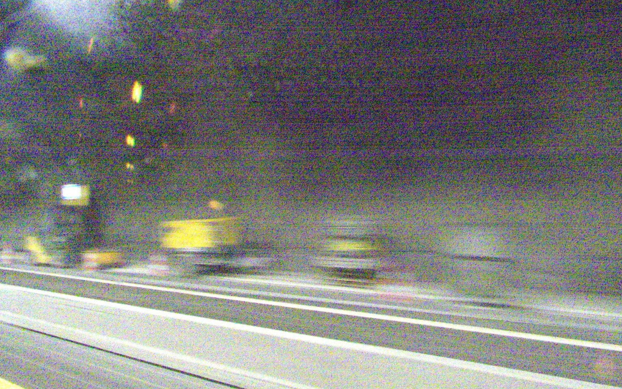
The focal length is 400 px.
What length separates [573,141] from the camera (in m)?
8.36

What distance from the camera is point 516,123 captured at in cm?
879

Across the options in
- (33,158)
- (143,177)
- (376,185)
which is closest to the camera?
(376,185)

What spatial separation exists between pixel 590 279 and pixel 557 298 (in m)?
1.16

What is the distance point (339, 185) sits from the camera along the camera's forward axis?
38.0 ft

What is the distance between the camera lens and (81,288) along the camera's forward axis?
9309mm

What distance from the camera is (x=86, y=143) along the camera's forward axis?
1709 centimetres

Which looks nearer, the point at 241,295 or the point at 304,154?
the point at 241,295

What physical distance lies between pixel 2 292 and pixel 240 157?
25.7 feet

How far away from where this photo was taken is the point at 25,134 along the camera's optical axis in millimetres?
18793

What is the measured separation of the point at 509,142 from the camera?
9.01 meters

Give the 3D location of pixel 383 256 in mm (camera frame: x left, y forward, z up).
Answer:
(-1758, 9668, -1463)

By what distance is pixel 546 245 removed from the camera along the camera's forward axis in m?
8.66

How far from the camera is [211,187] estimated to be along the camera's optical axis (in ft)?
47.1

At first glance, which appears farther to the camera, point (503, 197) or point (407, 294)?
point (503, 197)

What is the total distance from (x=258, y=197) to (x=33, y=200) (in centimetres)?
1559

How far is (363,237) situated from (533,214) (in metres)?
3.86

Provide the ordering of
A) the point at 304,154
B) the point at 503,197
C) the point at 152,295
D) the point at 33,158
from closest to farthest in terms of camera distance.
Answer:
the point at 152,295 < the point at 503,197 < the point at 304,154 < the point at 33,158

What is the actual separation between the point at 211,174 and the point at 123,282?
16.7ft

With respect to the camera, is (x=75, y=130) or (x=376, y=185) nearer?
(x=376, y=185)

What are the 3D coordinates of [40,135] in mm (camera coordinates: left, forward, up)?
(12102, 18318, 2498)

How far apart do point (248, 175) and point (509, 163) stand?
7.82m

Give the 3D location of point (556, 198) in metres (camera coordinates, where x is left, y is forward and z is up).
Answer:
(-5.37, 8.65, -0.10)
